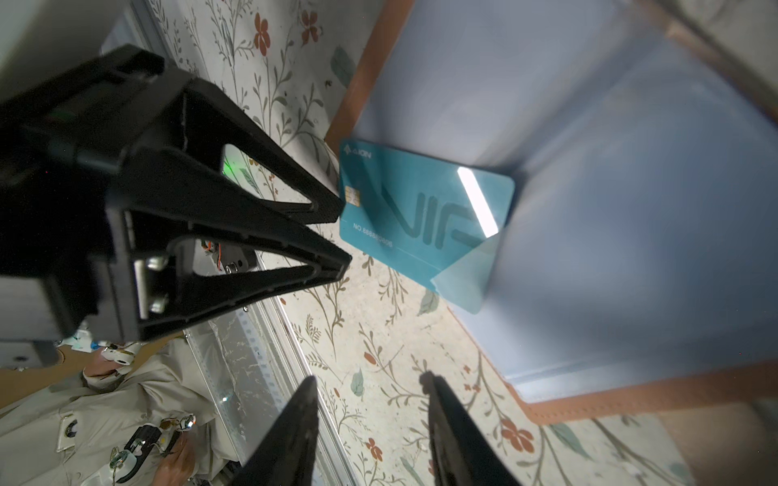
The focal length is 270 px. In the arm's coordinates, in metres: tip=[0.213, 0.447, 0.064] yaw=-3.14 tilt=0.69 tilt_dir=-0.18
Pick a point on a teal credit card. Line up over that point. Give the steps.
Teal credit card: at (425, 213)
Where the gripper would land: (448, 317)
Offset right in the image: about -0.012 m
Offset up in the image: about 0.049 m
Image right, in the arm's axes = (cos(yaw), sin(yaw)) = (cos(-3.14), sin(-3.14)) = (-1.000, -0.002)
Image up, in the arm's axes = (-sin(yaw), cos(yaw)) = (0.002, -1.000)
Move = offset right * image right + offset up * image up = -0.012 * (-1.000, -0.002) + 0.049 * (0.002, -1.000) = (0.012, -0.049) m
Target = tip + move = (0.213, 0.447) + (0.012, -0.049) = (0.225, 0.398) m
Distance to move = sqrt(0.012^2 + (-0.049)^2) = 0.050 m
Already lined up (within 0.02 m)? 0.050 >= 0.02, so no
